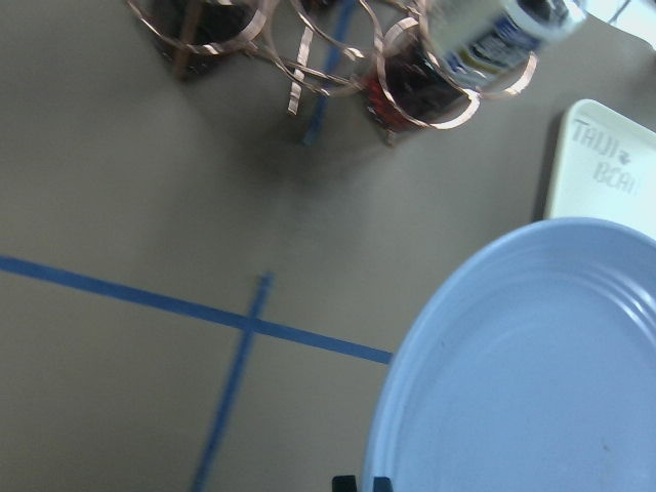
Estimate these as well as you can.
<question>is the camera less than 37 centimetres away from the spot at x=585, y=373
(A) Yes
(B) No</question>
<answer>(A) Yes</answer>
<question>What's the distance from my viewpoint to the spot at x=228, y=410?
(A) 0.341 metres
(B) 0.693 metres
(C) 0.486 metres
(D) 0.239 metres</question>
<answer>(A) 0.341 metres</answer>
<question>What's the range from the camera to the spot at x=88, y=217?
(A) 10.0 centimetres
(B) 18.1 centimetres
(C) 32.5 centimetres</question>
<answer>(C) 32.5 centimetres</answer>
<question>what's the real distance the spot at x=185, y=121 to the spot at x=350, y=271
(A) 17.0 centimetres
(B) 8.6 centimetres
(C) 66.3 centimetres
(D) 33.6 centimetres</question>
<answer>(A) 17.0 centimetres</answer>
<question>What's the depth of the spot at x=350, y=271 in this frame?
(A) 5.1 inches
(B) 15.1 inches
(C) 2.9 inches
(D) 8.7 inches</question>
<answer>(B) 15.1 inches</answer>
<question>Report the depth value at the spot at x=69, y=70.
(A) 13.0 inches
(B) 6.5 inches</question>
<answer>(A) 13.0 inches</answer>
